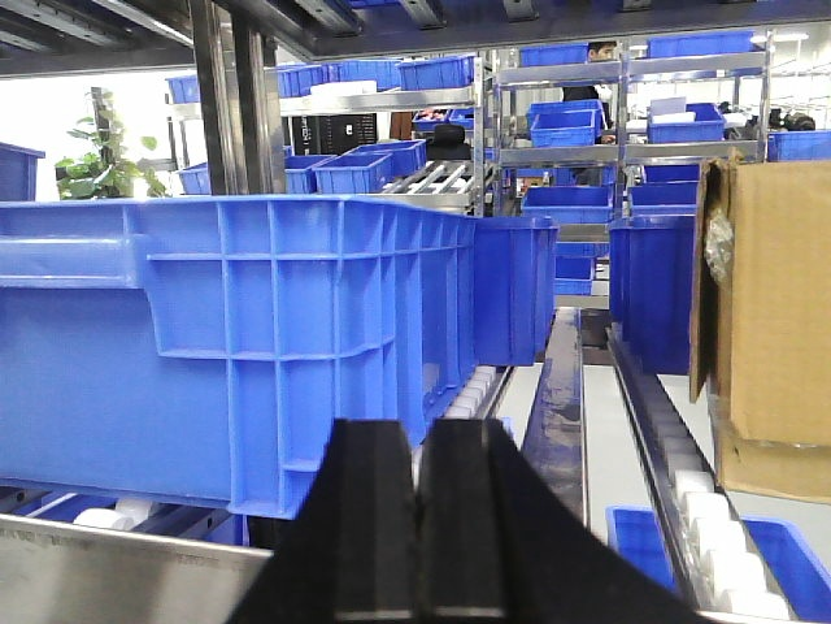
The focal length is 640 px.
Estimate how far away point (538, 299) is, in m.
0.748
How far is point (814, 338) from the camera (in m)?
0.368
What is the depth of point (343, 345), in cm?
33.9
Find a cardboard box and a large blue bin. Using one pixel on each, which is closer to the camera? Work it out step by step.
Cardboard box: pixel (760, 337), depth ≈ 37.7 cm
Large blue bin: pixel (514, 246), depth ≈ 71.7 cm
Compare the depths: 37.7 < 71.7
Closer: cardboard box
